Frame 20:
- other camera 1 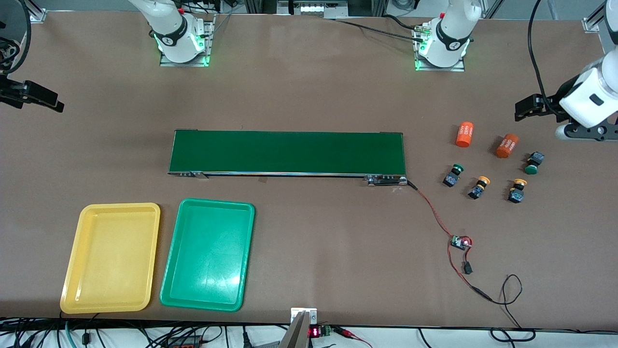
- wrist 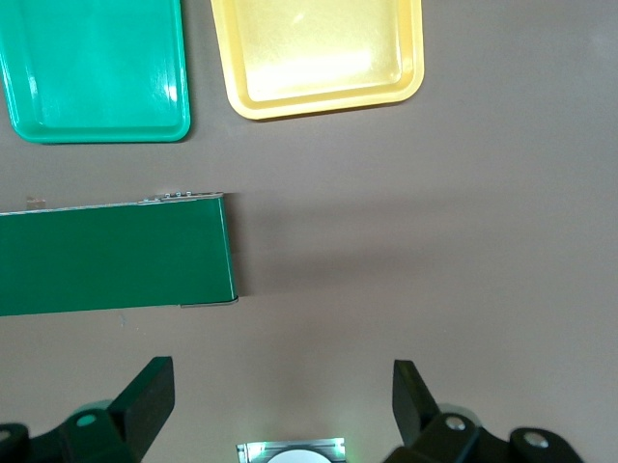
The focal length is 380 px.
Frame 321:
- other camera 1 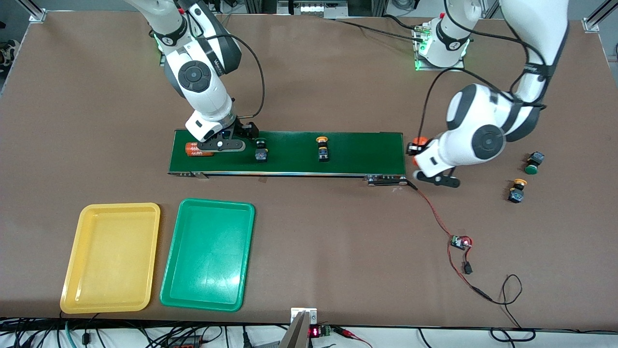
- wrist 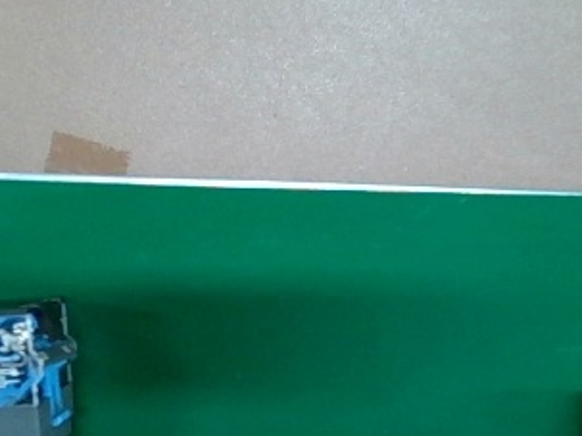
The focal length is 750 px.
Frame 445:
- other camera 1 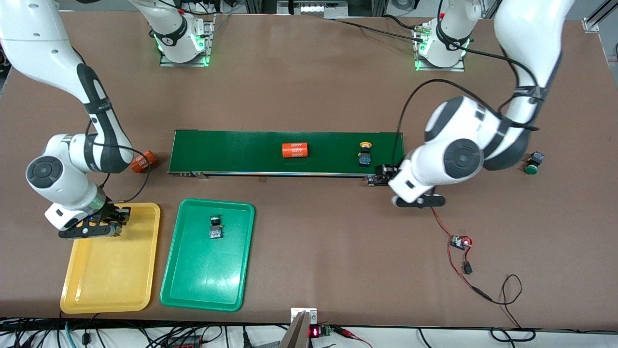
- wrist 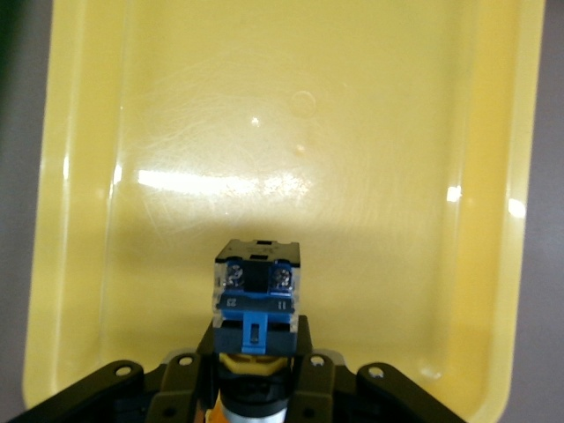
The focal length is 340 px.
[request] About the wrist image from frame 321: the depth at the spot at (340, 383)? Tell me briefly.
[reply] The spot at (340, 383) sits about 20.4 centimetres away.
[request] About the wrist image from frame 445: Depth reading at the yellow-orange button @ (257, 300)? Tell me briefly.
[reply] 12.0 centimetres from the camera.
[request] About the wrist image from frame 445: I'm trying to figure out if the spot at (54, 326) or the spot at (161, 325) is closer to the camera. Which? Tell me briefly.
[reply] The spot at (54, 326) sits closer.
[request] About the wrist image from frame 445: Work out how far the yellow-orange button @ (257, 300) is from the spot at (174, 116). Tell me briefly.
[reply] Just about 13.1 centimetres.
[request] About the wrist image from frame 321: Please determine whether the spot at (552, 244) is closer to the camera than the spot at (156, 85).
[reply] Yes
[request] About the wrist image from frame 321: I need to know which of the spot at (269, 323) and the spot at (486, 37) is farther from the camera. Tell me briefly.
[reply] The spot at (486, 37), it's more distant.
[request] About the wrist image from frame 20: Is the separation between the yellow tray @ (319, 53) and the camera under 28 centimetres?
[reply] No
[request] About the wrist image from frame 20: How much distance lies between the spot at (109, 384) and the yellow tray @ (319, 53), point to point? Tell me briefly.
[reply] 65.0 centimetres
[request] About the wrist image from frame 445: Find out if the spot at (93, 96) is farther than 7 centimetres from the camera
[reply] Yes
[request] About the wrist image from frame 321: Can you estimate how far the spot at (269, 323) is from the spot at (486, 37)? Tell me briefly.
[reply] approx 13.6 centimetres
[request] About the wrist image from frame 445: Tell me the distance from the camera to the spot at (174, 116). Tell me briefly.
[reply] It's about 20.0 centimetres away.
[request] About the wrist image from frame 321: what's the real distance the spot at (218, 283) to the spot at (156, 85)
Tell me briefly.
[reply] About 9.8 centimetres, straight-line.
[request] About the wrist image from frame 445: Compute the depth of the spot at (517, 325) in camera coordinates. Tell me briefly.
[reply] The depth is 23.0 centimetres.
